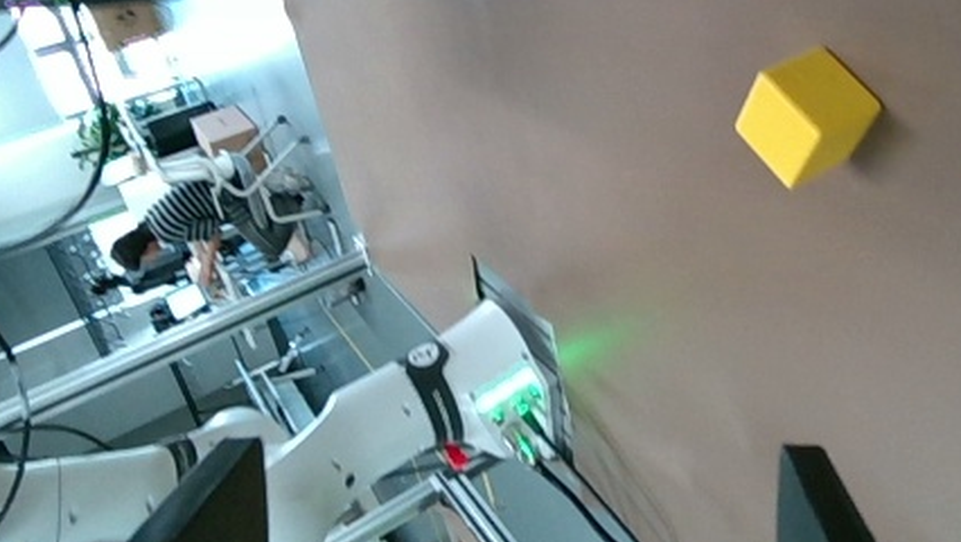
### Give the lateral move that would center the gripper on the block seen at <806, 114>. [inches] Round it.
right: 5 inches

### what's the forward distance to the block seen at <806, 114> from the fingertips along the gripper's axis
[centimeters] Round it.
28 centimeters

